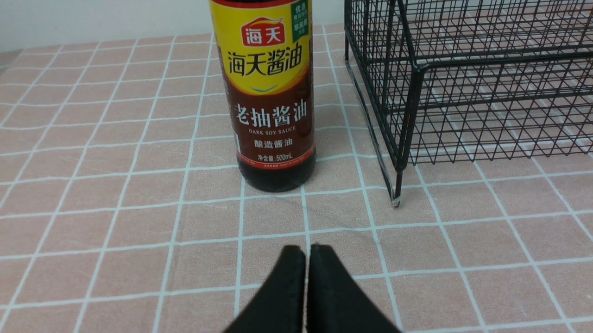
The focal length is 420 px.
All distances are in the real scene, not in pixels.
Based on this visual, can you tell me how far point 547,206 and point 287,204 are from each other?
7.90 inches

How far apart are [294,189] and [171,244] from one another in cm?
10.6

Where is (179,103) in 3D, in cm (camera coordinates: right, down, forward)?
(-13.1, -7.5, 45.8)

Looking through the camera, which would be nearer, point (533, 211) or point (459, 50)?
point (533, 211)

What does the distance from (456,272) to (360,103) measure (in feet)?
0.699

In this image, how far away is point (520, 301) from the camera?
0.267 meters

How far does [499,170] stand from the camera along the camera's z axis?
1.163ft

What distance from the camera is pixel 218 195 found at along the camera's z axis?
35.0 cm

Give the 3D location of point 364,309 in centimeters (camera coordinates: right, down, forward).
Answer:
(1.3, 2.7, 8.2)

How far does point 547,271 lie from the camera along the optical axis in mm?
282

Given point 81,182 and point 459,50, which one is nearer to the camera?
point 81,182

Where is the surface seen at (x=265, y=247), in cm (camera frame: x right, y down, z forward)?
(-2.4, 5.6, 30.7)

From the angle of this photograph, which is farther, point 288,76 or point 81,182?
point 81,182

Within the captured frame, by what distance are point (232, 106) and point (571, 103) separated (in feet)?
1.049

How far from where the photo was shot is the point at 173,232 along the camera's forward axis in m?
0.322

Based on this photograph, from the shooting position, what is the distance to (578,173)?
1.145 ft

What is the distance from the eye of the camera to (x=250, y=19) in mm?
233

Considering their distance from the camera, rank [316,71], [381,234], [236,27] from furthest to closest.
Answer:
[316,71] → [381,234] → [236,27]

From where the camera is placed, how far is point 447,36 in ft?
1.784

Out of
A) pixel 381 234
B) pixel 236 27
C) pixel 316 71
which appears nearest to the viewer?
pixel 236 27

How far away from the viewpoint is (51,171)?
38.3 cm

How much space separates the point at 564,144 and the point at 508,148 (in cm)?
5.2

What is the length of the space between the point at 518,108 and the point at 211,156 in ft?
1.005
